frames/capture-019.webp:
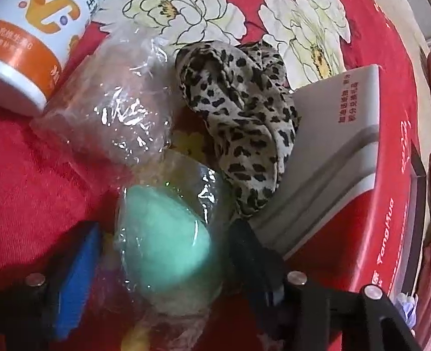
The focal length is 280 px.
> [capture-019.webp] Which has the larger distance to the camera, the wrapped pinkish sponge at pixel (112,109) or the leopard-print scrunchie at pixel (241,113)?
The leopard-print scrunchie is the more distant one.
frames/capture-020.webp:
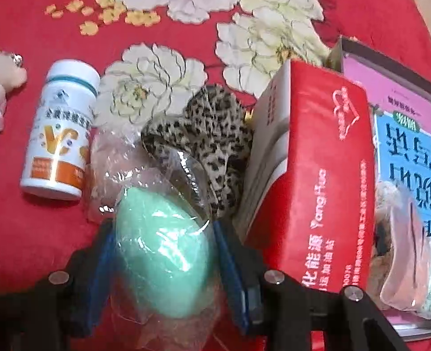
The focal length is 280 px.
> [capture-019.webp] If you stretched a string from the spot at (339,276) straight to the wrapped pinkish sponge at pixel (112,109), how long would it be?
The distance is about 107 millimetres.
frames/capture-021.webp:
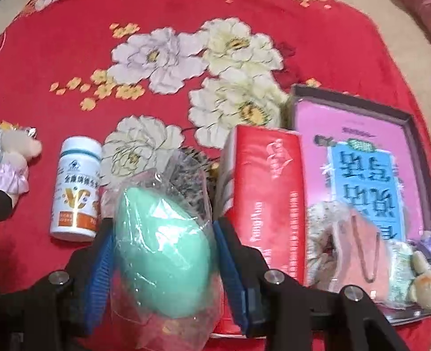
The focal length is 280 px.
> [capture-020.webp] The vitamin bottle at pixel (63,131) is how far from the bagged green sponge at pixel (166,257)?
About 132 millimetres apart.
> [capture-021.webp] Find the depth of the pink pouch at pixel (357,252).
The depth is 228 millimetres.
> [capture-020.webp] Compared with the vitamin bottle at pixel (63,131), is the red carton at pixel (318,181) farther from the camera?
No.
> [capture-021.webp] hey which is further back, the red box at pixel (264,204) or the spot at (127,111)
The farther one is the spot at (127,111).
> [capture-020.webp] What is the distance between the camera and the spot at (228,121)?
204 millimetres or so.
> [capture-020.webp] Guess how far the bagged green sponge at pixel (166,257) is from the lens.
The bagged green sponge at pixel (166,257) sits about 96 millimetres away.
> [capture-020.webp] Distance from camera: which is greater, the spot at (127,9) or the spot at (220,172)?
Probably the spot at (127,9).
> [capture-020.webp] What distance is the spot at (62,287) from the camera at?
The depth is 68 millimetres.
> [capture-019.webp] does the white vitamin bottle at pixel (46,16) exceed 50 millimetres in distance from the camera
Yes.
